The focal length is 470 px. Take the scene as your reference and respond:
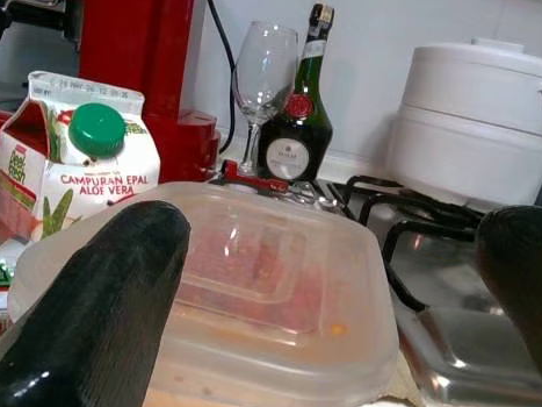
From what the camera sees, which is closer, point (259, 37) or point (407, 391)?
point (407, 391)

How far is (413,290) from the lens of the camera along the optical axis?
0.327m

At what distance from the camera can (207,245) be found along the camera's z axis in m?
0.227

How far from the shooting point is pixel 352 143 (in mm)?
705

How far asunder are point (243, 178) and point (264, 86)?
0.124 meters

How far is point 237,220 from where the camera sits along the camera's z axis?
0.267 metres

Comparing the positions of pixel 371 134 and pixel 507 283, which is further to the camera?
pixel 371 134

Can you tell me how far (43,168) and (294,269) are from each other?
0.443 ft

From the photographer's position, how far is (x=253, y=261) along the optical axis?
0.221 meters

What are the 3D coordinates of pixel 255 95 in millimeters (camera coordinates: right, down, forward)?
(-18, -131, 573)

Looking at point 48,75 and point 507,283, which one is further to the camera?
point 48,75

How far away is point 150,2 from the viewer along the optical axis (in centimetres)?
46.0

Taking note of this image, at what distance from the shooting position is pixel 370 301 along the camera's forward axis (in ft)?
0.622

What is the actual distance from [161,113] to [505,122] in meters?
0.364

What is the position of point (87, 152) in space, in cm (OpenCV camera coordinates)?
(-9.6, -2.7, 25.1)

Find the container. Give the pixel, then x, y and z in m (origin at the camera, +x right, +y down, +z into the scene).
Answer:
(238, 312), at (-0.012, 0.039, 0.173)

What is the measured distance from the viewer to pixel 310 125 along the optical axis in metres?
0.589

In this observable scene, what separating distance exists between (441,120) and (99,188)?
376mm
